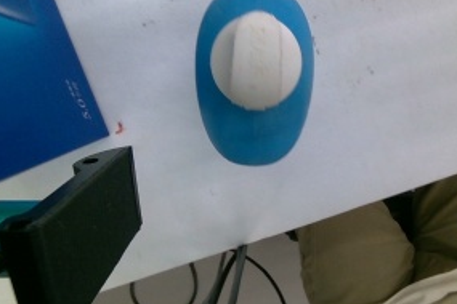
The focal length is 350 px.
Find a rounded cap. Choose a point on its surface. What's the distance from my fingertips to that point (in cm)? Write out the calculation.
Where the fingertips would meet: at (299, 175), depth: about 11.4 cm
Rounded cap: at (255, 60), depth: about 11.5 cm
Ahead = object depth - fingertip depth = 11.5 - 11.4 = 0.1 cm
Right of the fingertips: about -1.4 cm
Down from the fingertips: about -3.8 cm
Straight-line distance = sqrt(ahead^2 + right^2 + down^2) = sqrt(0.1^2 + (-1.4)^2 + (-3.8)^2) = 4.1 cm
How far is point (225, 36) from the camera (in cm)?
11.8
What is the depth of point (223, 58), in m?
0.119
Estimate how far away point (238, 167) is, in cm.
32.4
